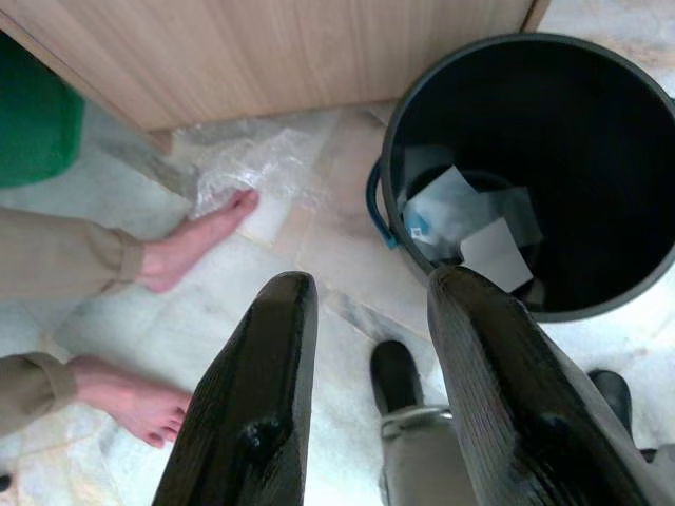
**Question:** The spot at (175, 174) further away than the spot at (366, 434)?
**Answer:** yes

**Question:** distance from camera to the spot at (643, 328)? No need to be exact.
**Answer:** approx. 63 centimetres

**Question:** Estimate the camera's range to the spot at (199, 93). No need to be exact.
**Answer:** approx. 64 centimetres

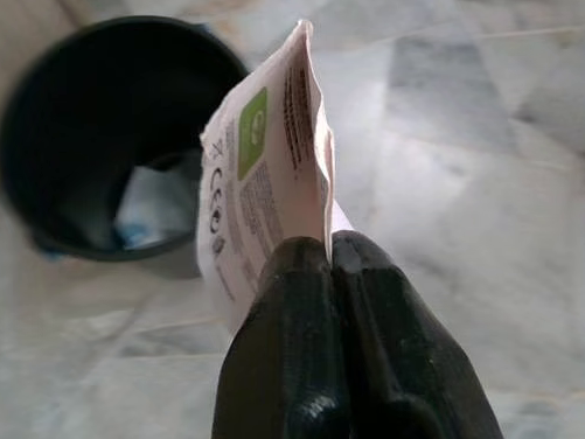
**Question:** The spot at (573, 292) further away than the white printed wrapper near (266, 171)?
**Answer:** yes

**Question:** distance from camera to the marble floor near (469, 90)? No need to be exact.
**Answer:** approx. 83 centimetres

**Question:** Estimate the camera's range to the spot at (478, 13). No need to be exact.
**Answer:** approx. 87 centimetres

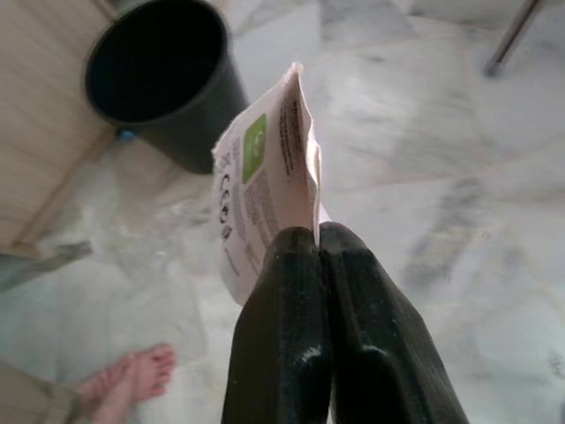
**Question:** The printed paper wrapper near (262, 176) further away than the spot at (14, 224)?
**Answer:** no

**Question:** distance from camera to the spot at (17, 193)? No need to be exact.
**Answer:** approx. 85 centimetres

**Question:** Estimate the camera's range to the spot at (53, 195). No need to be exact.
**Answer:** approx. 93 centimetres

